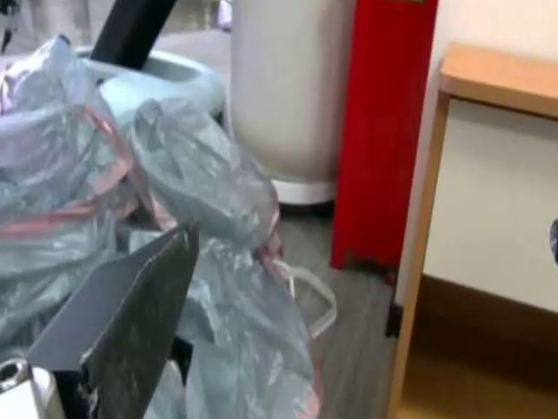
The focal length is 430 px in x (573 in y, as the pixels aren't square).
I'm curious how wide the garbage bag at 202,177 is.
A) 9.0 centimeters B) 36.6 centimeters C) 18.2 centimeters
C

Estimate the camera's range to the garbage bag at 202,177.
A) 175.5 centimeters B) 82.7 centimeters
B

